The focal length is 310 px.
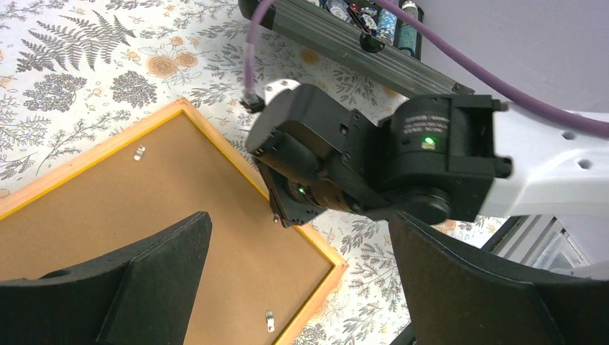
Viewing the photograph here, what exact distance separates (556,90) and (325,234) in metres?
0.53

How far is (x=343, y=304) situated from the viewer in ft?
1.40

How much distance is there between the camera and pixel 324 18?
1.203ft

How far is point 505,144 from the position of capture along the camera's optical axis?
0.18 meters

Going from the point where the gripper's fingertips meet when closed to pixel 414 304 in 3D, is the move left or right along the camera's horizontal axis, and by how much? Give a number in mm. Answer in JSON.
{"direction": "right", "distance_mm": 43}

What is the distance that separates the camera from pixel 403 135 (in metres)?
0.21

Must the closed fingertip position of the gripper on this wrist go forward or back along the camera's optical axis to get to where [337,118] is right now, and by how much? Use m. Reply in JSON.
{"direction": "forward", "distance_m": 0.067}

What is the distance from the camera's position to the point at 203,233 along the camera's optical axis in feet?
0.45

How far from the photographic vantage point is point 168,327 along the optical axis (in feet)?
0.33

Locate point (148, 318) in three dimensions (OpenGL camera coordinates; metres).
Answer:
(-0.046, -0.041, -0.088)

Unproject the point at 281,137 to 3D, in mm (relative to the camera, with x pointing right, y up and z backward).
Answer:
(-16, 26, -209)

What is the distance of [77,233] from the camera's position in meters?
0.35

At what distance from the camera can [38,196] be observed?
13.56 inches

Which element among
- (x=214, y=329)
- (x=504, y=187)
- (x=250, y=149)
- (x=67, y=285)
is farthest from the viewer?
(x=214, y=329)

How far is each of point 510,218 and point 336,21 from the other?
531 millimetres

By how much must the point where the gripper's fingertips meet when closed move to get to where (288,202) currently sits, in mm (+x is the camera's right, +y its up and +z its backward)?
(-17, -10, -183)

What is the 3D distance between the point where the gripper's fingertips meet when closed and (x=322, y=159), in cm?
8.2

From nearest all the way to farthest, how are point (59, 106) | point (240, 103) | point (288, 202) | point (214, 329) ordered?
point (288, 202) < point (214, 329) < point (59, 106) < point (240, 103)

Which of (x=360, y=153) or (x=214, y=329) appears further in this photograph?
(x=214, y=329)

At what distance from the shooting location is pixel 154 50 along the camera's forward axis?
18.60 inches

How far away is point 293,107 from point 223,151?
268 mm

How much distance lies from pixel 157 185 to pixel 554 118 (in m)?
0.41

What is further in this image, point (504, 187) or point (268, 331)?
point (268, 331)

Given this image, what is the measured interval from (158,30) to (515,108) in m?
0.51

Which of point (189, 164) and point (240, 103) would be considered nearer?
point (189, 164)

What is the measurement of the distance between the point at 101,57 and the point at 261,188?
0.30 meters

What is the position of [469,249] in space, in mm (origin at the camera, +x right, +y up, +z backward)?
(50, -23, -95)
